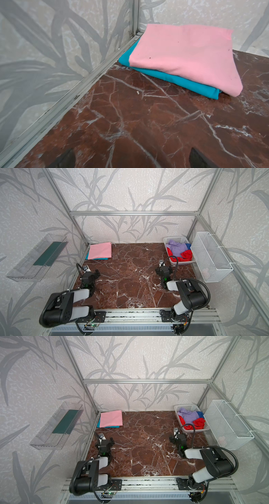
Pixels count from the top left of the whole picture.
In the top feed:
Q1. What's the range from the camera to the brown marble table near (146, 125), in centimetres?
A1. 20.0 cm

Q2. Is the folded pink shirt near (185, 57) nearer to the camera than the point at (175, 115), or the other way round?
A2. The point at (175, 115)

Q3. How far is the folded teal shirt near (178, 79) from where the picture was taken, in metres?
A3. 0.256 m

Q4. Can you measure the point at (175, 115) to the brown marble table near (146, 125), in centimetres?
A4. 6.0 cm

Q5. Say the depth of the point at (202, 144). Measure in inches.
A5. 7.1 in

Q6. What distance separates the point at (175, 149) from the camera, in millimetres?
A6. 175 mm

